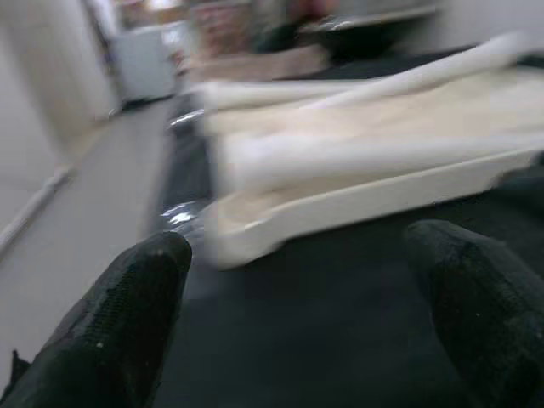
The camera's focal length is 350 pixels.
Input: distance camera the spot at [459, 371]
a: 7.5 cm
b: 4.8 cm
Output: a: 7.5 cm
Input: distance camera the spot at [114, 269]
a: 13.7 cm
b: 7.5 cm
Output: b: 7.5 cm
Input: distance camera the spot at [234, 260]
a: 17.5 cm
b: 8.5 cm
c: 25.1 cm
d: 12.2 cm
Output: c: 25.1 cm
